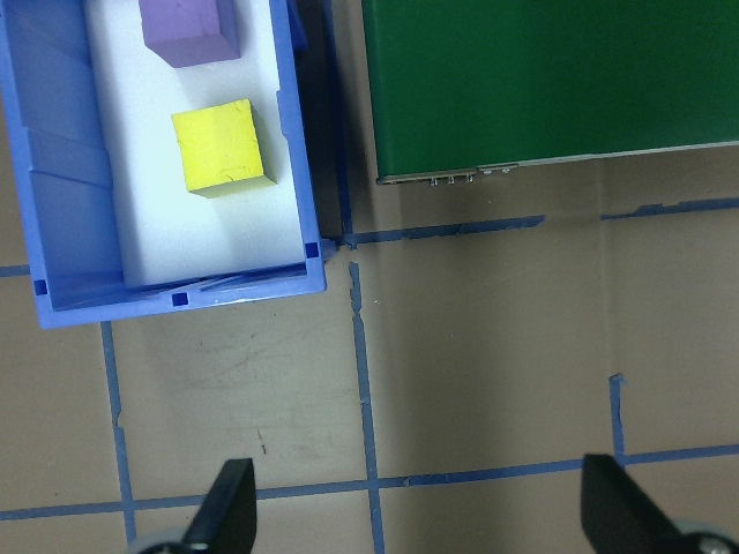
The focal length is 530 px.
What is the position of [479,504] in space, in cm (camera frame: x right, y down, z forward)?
(10.2, 22.0, 51.6)

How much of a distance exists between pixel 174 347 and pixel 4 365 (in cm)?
16.9

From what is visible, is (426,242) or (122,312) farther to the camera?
(426,242)

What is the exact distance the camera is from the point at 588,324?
502mm

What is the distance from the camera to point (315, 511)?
52.0 cm

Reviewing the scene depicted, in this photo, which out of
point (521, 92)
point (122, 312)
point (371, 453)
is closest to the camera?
point (122, 312)

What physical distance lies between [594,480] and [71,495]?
1.809 feet

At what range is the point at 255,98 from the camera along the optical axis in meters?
0.465

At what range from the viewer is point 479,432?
51.1 centimetres

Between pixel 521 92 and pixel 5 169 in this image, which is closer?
pixel 521 92

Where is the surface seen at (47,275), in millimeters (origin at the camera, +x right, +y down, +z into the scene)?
(-226, -2, 370)

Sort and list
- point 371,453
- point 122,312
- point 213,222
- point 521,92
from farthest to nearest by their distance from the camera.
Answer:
point 371,453
point 213,222
point 521,92
point 122,312

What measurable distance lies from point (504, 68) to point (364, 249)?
195mm

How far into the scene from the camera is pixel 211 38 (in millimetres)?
419

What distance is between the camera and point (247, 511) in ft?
0.439

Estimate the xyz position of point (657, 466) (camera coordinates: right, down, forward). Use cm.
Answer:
(27.1, 18.1, 51.0)

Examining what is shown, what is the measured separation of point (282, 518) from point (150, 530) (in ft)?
0.429

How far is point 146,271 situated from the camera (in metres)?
0.474

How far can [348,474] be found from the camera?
1.695 ft

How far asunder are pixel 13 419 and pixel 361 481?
34.6 cm

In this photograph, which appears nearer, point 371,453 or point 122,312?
point 122,312

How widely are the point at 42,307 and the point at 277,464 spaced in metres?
0.258

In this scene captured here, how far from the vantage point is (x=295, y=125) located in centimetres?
36.4
